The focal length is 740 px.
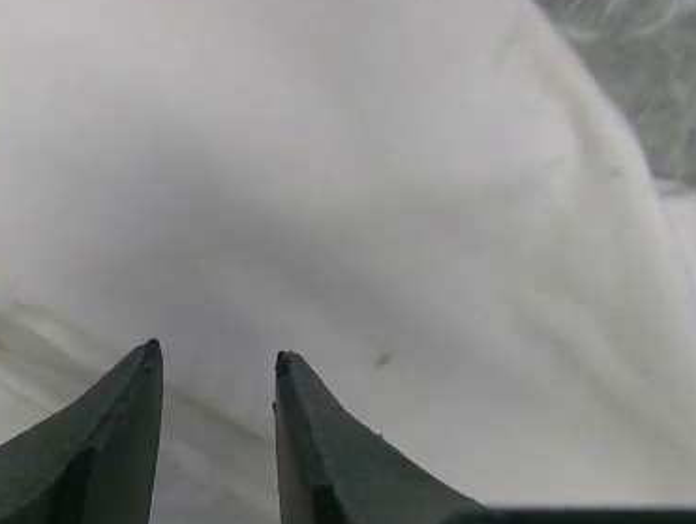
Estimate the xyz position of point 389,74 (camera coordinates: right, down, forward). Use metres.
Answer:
(0.010, -0.046, 0.183)

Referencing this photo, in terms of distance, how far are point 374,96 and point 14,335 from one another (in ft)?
0.337

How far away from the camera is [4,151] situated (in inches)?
5.96

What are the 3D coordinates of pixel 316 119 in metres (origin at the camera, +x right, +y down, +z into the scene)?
(-0.008, -0.034, 0.178)

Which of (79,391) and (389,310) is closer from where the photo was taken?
(79,391)

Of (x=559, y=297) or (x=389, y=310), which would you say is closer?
(x=389, y=310)

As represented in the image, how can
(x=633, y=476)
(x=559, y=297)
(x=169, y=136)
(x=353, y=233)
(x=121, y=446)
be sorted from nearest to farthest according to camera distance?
(x=121, y=446) < (x=169, y=136) < (x=353, y=233) < (x=559, y=297) < (x=633, y=476)

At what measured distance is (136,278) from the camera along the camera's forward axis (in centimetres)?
16.7

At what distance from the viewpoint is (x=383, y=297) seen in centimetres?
19.3

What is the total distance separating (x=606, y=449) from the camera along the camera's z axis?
0.232m

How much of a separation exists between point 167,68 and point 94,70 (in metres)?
0.016

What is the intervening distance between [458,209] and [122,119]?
0.292ft

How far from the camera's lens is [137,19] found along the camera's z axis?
0.158 meters

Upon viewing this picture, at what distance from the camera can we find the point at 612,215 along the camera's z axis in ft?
0.710

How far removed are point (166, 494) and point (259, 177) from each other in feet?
0.272

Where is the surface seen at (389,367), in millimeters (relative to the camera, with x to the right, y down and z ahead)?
(10, 28, 198)

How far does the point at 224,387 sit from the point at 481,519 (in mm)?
152

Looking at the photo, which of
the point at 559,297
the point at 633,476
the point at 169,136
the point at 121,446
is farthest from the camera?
the point at 633,476

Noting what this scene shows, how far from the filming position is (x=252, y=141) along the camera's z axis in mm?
173

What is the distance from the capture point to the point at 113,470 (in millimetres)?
89

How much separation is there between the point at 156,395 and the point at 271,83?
0.265 ft

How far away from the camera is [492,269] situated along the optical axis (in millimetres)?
205
